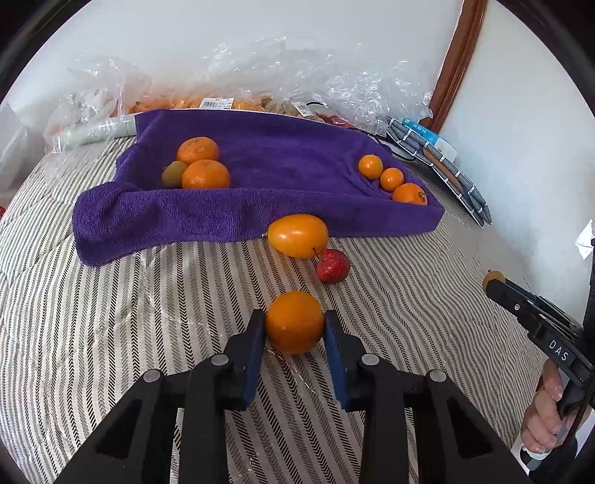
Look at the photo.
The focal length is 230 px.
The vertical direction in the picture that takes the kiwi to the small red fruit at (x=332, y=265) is down.
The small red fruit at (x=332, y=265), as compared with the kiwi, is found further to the right in the image.
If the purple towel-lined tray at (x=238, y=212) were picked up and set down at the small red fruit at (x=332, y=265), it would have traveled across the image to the right.
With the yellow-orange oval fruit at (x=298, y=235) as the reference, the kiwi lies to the left in the picture.
